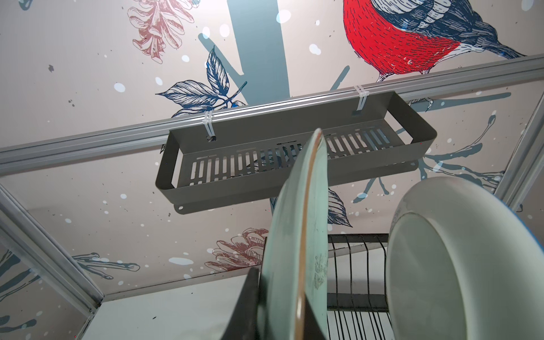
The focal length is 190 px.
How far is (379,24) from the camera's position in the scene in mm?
345

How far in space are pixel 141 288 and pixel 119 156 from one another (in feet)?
1.332

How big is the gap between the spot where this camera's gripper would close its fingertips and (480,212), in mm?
147

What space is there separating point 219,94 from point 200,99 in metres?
0.038

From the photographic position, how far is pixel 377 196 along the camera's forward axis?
0.532 metres

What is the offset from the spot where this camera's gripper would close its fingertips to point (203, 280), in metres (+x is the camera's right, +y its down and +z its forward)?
(-0.197, 0.262, 0.465)

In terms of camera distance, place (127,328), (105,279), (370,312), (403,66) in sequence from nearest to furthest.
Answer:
(403,66) → (370,312) → (127,328) → (105,279)

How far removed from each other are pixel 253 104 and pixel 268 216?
29.3 centimetres

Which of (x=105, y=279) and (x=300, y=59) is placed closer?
(x=300, y=59)

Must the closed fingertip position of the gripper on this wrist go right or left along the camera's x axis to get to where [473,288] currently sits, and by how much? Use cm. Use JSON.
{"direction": "right", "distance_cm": 12.7}

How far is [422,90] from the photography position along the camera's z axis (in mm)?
356

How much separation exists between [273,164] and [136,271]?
1.722ft

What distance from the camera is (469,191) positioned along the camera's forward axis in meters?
0.141

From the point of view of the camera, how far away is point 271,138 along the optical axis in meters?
0.373

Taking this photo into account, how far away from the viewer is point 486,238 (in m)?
0.119

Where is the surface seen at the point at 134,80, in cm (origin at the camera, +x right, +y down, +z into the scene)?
(-24.6, -14.4, 34.4)

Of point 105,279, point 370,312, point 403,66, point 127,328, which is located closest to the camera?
point 403,66

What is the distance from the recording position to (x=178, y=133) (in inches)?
13.21

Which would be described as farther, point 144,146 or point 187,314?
point 187,314

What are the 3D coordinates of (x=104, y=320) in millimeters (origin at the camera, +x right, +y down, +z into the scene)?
(-425, 371, 488)

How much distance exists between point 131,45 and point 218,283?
21.36 inches

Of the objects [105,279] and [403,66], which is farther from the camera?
[105,279]

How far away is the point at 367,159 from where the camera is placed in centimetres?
26.8

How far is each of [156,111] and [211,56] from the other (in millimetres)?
146

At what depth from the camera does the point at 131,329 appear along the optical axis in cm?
46.3

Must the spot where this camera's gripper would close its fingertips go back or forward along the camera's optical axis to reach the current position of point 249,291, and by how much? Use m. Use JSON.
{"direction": "back", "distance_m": 0.018}

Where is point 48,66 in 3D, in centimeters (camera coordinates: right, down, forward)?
(-36.9, -15.4, 31.7)
